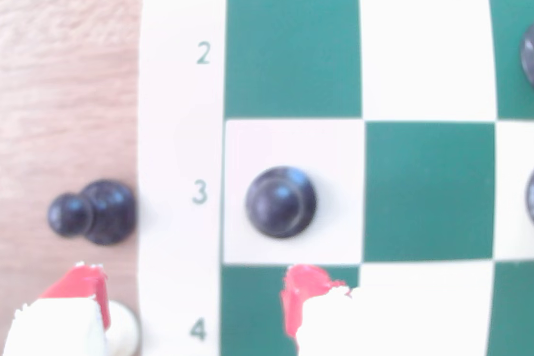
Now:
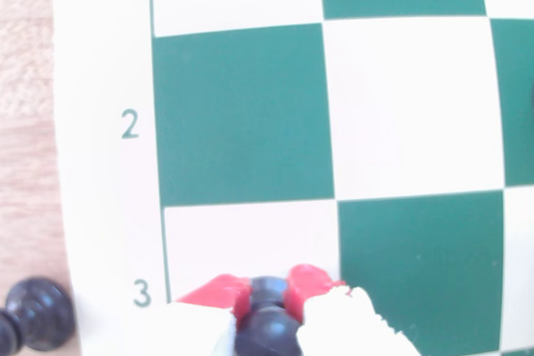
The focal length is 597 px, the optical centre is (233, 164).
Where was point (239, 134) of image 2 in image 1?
[290, 65]
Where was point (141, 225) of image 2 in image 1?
[205, 134]
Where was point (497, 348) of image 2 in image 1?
[491, 256]
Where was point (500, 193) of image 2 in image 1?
[492, 124]
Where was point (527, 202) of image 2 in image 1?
[514, 134]
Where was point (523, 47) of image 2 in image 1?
[513, 15]
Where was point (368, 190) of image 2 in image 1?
[390, 114]
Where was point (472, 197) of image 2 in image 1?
[470, 126]
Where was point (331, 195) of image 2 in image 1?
[360, 117]
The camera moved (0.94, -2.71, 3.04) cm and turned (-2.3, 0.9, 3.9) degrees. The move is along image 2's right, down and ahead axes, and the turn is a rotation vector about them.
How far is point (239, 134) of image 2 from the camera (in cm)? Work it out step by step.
Same point in image 1: (290, 65)
Lens distortion: small
Corrected for the turn = (290, 65) rotated by (2.3, -0.9, -3.9) degrees = (273, 37)
Parallax in y = 37 - 134 = -97 px
Pixels from centre = 37 - 164 = -127 px
Depth = (focal length * move down - pixels from centre * move ahead) / parallax = (597 * (-2.71) - (-127) * 3.04) / (-97) = (-1617.87 - (-386.08)) / (-97) = -1231.79 / (-97) = 12.7 cm
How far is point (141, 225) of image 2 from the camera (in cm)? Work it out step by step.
Same point in image 1: (205, 134)
Lens distortion: small
Corrected for the turn = (205, 134) rotated by (2.3, -0.9, -3.9) degrees = (193, 112)
Parallax in y = 112 - 225 = -113 px
Pixels from centre = 112 - 164 = -52 px
Depth = (focal length * move down - pixels from centre * move ahead) / parallax = (597 * (-2.71) - (-52) * 3.04) / (-113) = (-1617.87 - (-158.08)) / (-113) = -1459.79 / (-113) = 12.9 cm
